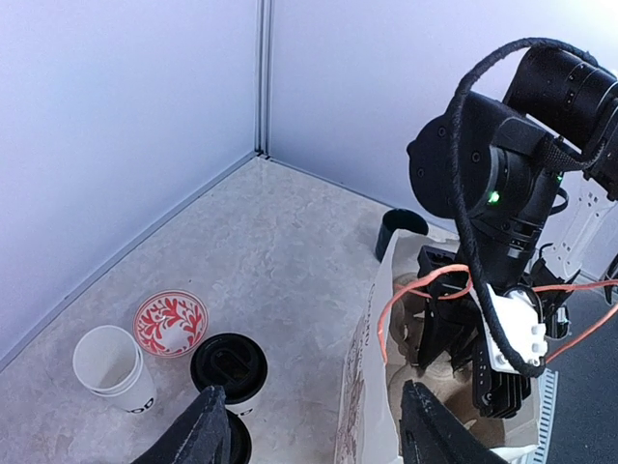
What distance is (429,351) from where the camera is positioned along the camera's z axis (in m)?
0.26

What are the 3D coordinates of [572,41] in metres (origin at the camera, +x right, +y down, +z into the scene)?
(0.496, -0.362, 0.437)

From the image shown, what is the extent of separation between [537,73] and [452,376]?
0.26m

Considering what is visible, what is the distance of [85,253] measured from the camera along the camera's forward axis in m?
0.55

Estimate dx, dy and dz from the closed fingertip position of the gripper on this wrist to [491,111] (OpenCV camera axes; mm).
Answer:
(87, -109, 47)

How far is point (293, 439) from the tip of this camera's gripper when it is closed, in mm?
382

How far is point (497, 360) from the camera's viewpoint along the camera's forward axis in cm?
17.0

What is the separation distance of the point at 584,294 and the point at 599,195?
378mm

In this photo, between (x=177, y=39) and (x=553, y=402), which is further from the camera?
(x=177, y=39)

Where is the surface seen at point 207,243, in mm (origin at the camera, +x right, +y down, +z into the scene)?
(-203, 20, 656)

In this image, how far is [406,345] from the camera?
0.953ft

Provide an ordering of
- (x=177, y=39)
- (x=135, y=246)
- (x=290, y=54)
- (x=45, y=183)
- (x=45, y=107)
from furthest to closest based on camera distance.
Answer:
(x=290, y=54), (x=135, y=246), (x=177, y=39), (x=45, y=183), (x=45, y=107)

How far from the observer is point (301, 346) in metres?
0.51

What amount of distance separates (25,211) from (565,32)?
3.249 feet

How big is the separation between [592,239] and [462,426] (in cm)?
54.2

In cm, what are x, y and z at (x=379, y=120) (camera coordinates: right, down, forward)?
(16.4, -26.3, 76.0)

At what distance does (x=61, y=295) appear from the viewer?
52.2cm

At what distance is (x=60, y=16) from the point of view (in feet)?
1.07

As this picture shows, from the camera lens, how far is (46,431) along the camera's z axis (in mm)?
338

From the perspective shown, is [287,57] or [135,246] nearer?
[135,246]

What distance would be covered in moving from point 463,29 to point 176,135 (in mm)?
628

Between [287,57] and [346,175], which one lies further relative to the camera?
[346,175]

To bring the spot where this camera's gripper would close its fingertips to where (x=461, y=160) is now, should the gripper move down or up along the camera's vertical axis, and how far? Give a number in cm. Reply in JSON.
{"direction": "up", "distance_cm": 8.7}

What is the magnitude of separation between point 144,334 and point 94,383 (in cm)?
12.9

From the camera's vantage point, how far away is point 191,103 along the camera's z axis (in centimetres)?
65.9

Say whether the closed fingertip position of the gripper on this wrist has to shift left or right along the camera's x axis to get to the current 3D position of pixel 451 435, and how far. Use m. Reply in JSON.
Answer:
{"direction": "right", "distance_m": 0.030}

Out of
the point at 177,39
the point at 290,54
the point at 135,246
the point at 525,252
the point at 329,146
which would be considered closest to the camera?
the point at 525,252
